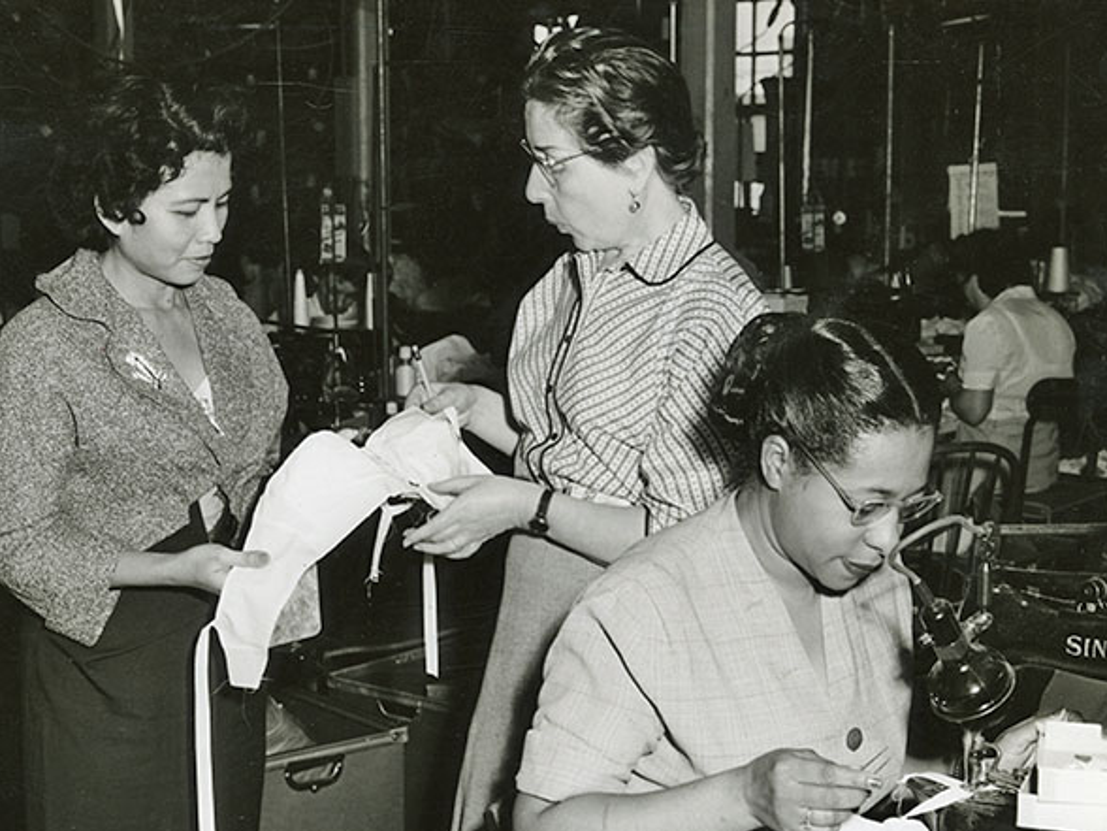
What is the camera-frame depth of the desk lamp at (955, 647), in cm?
175.1
